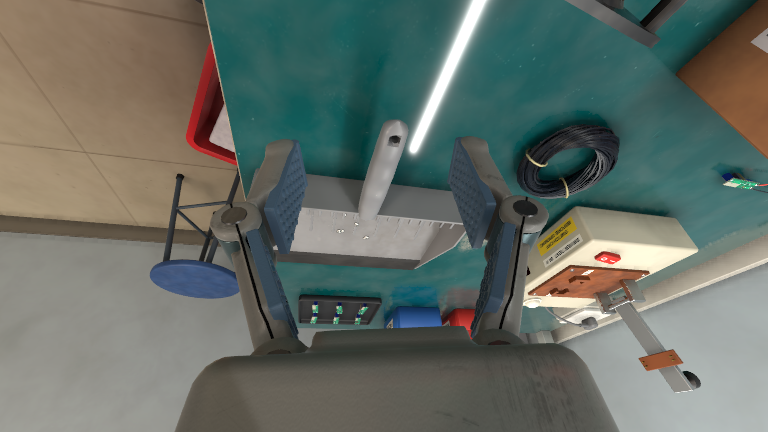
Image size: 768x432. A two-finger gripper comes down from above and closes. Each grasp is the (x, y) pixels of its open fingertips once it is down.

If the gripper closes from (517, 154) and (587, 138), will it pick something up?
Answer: No

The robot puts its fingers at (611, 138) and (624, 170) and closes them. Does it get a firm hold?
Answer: No

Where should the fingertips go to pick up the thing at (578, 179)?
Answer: [[509, 185], [547, 167]]

